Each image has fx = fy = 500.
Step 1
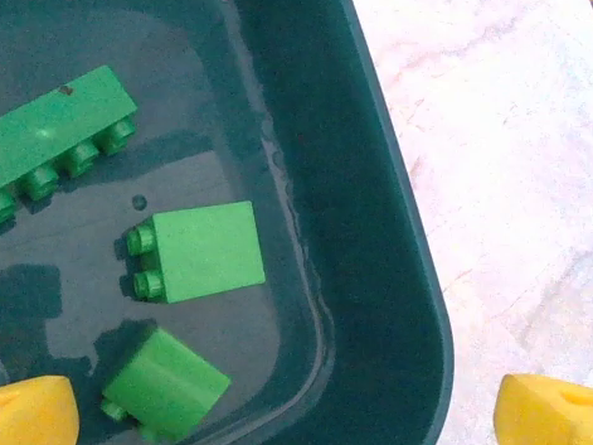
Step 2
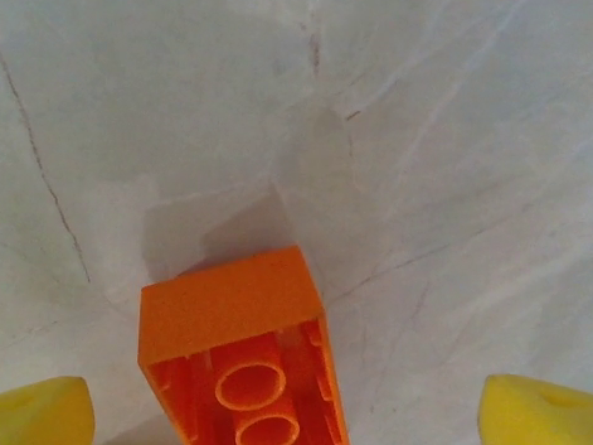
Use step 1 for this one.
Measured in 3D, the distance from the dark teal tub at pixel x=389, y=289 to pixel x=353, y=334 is 3.5cm.
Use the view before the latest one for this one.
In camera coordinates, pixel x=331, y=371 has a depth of 22.7cm.
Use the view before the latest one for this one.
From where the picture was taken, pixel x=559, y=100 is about 35.5cm away.
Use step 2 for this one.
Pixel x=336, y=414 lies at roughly 9.8cm from the camera.
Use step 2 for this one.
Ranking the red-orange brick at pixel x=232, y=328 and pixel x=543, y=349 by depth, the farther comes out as pixel x=543, y=349.
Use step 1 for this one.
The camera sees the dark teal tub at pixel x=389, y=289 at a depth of 20.0cm.
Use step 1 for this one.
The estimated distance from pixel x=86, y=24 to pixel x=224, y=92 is 6.2cm.
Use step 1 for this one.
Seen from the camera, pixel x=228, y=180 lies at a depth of 21.8cm.
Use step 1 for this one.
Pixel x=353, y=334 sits 22.2cm from the camera.
